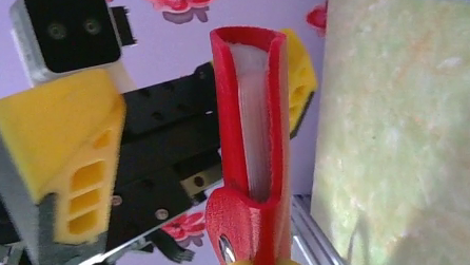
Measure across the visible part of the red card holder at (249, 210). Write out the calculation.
Physical span ≈ 5.2 cm
Edges: (248, 27), (248, 260)
Apparent span = 260 − 27 = 233 px
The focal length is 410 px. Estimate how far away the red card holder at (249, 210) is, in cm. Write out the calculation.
Depth = focal length × physical span / apparent span = 410 × 5.2 / 233 = 9.2 cm
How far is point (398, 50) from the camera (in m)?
0.41
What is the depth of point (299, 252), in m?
0.70
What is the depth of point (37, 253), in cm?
13.3
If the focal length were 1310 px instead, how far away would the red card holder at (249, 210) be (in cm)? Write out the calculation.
Depth = focal length × physical span / apparent span = 1310 × 5.2 / 233 = 29.2 cm
